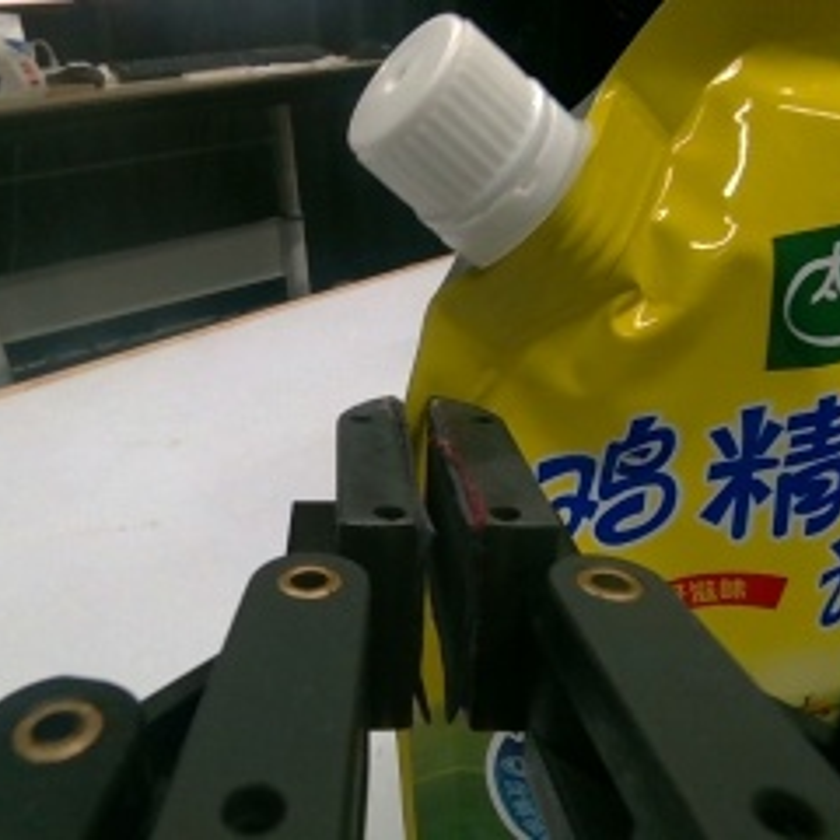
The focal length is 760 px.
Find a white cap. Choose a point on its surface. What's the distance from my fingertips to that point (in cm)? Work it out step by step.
Where the fingertips would meet: pixel (404, 471), depth ≈ 11.4 cm
White cap: pixel (467, 138), depth ≈ 9.2 cm
Forward = object depth - fingertip depth = 9.2 - 11.4 = -2.2 cm
Right of the fingertips ≈ 0.6 cm
Down from the fingertips ≈ -4.2 cm
Straight-line distance = √(forward² + right² + down²) = √((-2.2)² + 0.6² + (-4.2)²) = 4.8 cm
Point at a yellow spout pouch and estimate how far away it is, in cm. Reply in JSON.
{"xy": [775, 327], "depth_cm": 9.9}
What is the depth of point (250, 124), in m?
1.78
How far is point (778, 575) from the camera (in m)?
0.11
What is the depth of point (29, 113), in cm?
110.3
